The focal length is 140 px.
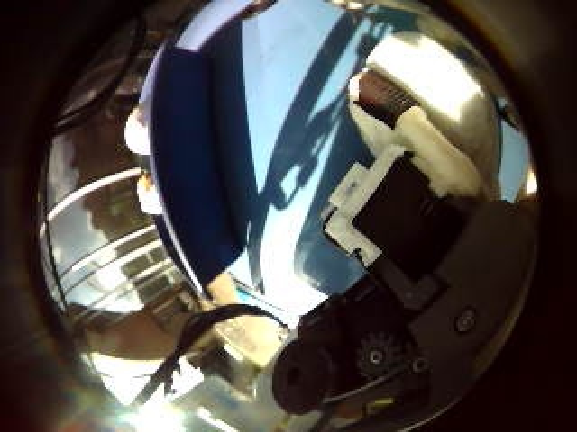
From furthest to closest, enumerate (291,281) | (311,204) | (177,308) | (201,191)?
(177,308) > (291,281) > (201,191) > (311,204)

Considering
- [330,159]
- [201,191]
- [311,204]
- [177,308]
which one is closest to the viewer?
[330,159]

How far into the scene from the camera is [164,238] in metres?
0.267

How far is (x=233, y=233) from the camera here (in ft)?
0.710

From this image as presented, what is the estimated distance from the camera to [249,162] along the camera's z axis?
0.517 ft

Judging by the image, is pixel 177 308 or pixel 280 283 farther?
pixel 177 308

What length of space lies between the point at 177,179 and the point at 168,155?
2.9 centimetres

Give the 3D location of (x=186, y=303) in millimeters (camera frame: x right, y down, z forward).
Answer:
(-3914, 3511, 3913)

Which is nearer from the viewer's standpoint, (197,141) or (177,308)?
(197,141)

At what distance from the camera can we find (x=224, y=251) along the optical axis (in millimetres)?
199

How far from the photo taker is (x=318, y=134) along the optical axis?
106 mm

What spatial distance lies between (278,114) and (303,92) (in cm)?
3.3

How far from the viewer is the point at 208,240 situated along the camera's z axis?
17.3cm

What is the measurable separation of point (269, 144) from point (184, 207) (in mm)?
122

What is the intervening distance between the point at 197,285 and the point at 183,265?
0.114 metres

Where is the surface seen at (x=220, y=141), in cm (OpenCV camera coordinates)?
(-9.6, -10.4, 17.1)

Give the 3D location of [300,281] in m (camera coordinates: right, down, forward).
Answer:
(0.019, 0.098, 0.184)

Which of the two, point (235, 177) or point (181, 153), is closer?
point (181, 153)

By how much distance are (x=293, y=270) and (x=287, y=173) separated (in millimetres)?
130

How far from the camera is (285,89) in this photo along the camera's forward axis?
0.103 metres

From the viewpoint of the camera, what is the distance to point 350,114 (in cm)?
8.7

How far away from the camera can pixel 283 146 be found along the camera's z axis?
127 mm

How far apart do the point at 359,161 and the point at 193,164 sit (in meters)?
0.183
